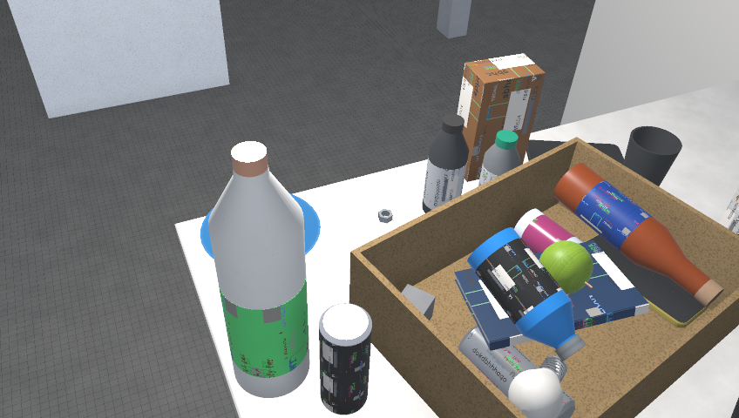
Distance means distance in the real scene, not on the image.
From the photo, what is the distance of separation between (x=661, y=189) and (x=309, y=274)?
475mm

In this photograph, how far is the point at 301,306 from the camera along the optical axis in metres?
0.650

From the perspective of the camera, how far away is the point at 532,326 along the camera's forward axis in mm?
651

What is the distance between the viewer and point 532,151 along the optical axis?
1.073 m

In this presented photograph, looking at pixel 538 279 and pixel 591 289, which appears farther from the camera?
pixel 591 289

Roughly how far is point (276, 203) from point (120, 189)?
1559 mm

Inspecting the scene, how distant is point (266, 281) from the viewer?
58.8 centimetres

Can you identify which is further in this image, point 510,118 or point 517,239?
point 510,118

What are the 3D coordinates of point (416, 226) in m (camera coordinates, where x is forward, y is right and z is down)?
(0.768, 0.057, 0.022)

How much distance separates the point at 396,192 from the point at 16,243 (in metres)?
1.293

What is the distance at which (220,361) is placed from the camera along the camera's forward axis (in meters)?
0.759

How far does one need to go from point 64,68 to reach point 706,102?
6.298 feet

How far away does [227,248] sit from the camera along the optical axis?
56.5 centimetres

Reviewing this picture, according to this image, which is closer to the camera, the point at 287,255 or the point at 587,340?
the point at 287,255

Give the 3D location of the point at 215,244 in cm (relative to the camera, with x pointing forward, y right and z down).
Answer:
(57.5, -13.9, 3.2)

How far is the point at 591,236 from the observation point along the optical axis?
930 millimetres

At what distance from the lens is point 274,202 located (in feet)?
1.838
